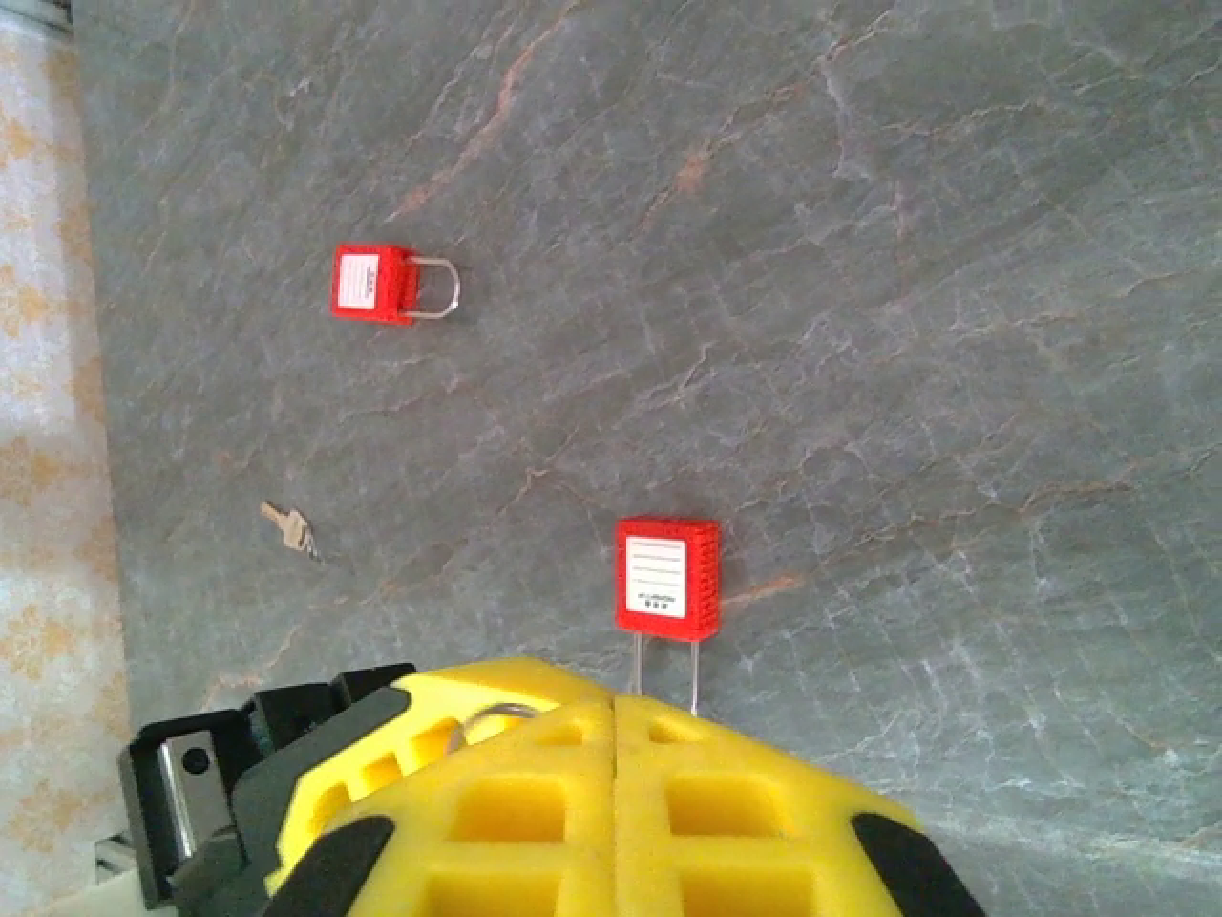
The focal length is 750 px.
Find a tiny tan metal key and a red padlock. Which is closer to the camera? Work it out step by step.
Tiny tan metal key: pixel (298, 535), depth ≈ 45.5 cm
Red padlock: pixel (375, 285), depth ≈ 37.9 cm
Compare the depths: 37.9 < 45.5
Closer to the camera: red padlock
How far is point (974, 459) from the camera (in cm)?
24.8
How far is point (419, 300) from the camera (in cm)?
39.0
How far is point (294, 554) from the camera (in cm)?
46.0
